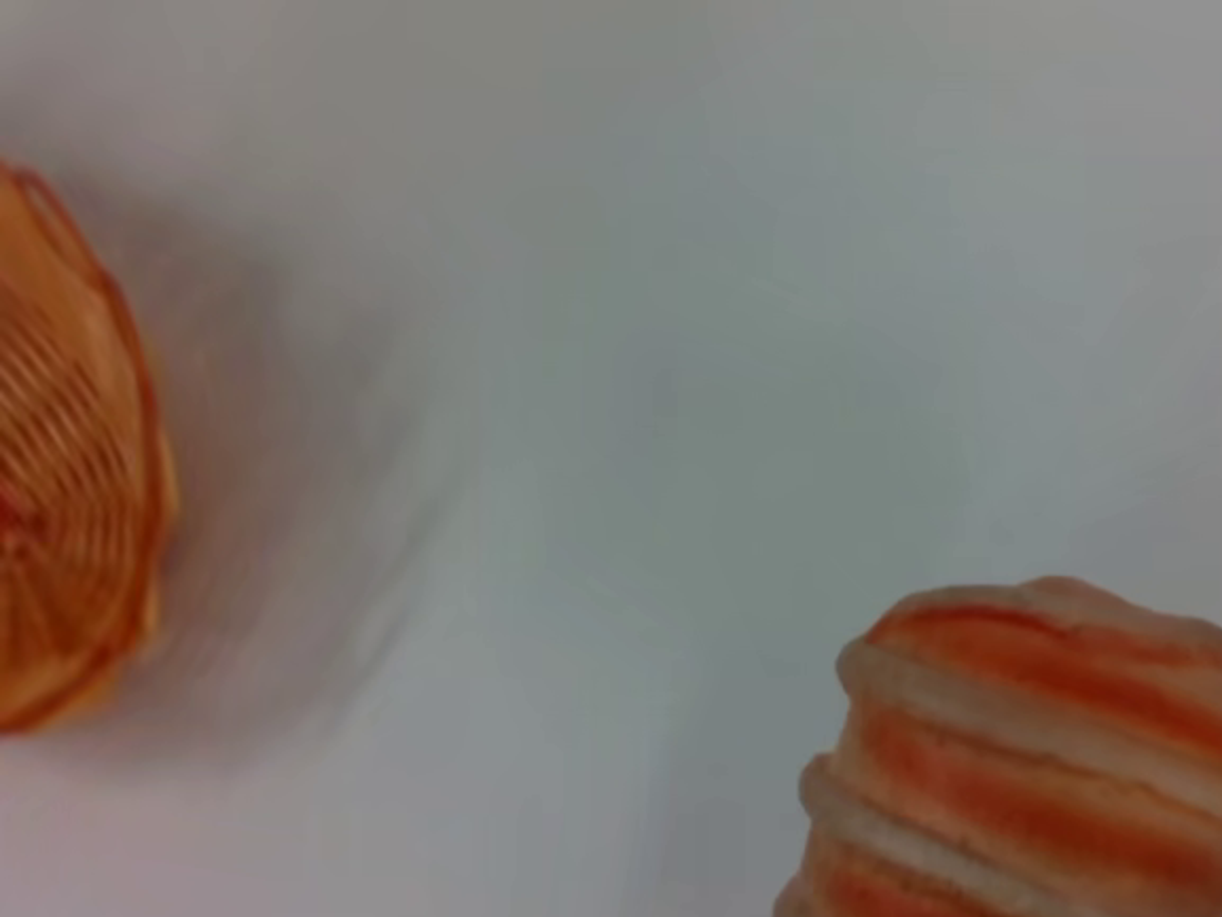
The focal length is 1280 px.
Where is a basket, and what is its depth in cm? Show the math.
Position in the image: (87, 471)
Edges: (88, 248), (88, 706)
Span in pixels = 706 - 248 = 458 px
Actual span: about 11.1 cm
Distance from the camera = focal length * actual span / span in pixels = 1280 * 11.1 / 458 = 31.0 cm
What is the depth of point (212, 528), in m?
0.330
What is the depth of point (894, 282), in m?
0.318
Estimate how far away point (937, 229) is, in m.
0.320
